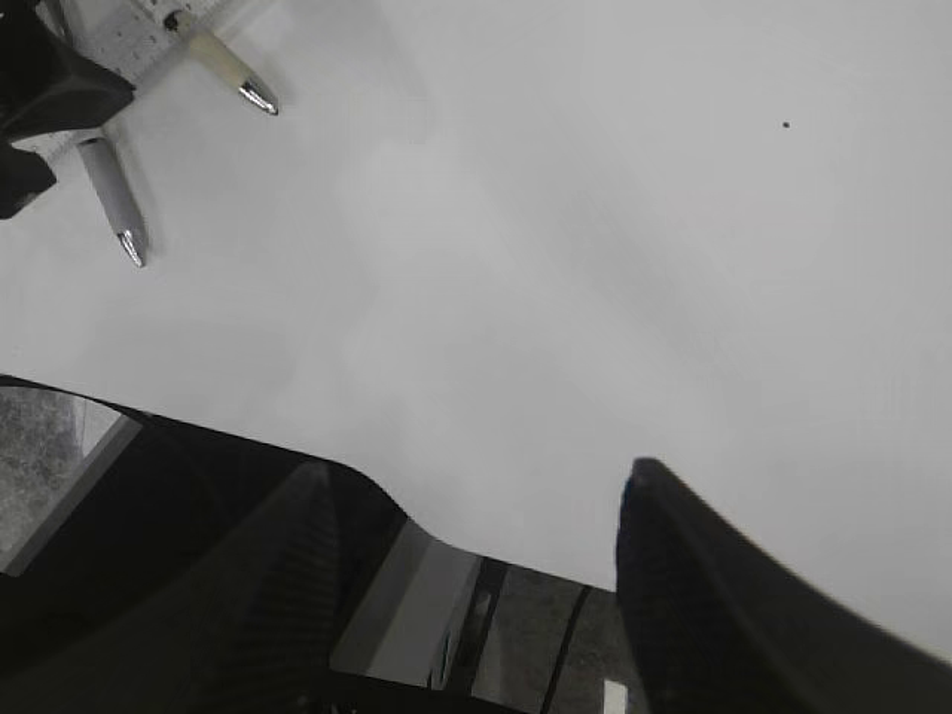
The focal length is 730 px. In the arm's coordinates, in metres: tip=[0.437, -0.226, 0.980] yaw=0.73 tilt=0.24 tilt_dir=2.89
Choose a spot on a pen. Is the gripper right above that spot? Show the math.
Pen: at (97, 152)
Where the gripper would land: (524, 288)
Error right in the picture ≈ -0.181 m
Error up in the picture ≈ 0.054 m
Picture right, in the arm's axes = (cos(yaw), sin(yaw)) = (cos(0.73), sin(0.73)) = (0.745, 0.667)
Picture up, in the arm's axes = (-sin(yaw), cos(yaw)) = (-0.667, 0.745)
Move = error right × picture right + error up × picture up = -0.181 × (0.745, 0.667) + 0.054 × (-0.667, 0.745) = (-0.171, -0.080) m
Goal = tip + move = (0.437, -0.226) + (-0.171, -0.080) = (0.266, -0.306) m
Distance to move = √((-0.171)² + (-0.080)²) = 0.189 m
Lined up (within 0.02 m)? 0.189 ≥ 0.02, so no
